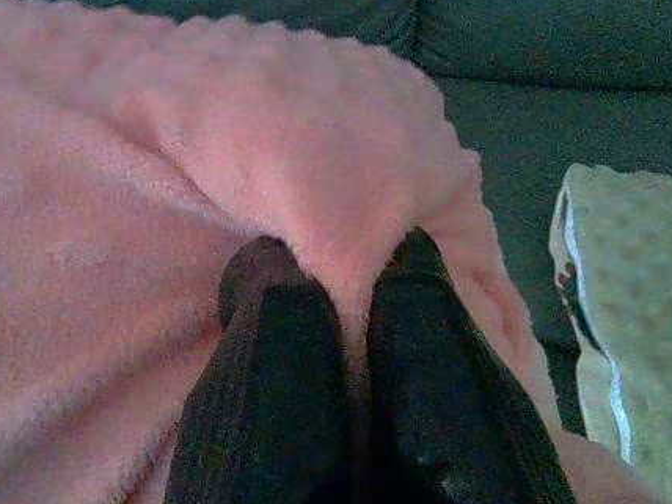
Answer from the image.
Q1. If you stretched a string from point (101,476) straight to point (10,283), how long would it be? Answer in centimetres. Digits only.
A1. 3.2

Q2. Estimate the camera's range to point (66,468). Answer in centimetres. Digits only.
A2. 7.5

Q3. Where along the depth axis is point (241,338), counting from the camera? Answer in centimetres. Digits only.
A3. 6.9

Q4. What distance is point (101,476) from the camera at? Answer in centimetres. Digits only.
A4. 7.5

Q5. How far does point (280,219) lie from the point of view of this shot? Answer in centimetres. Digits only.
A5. 8.5

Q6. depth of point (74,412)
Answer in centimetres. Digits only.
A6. 7.9

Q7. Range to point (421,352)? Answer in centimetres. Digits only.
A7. 6.7

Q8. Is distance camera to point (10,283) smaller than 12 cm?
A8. Yes

